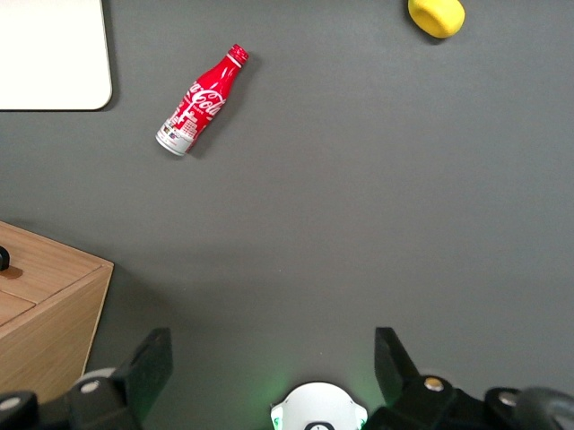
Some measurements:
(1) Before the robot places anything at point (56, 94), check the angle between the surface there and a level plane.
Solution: 1 deg.
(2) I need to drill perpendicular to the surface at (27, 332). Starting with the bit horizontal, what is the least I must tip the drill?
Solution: 1 deg.
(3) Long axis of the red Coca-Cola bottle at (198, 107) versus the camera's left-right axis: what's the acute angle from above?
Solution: 48 deg.
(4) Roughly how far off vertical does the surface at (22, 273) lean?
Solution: 2 deg.
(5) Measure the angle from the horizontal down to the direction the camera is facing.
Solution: 77 deg.
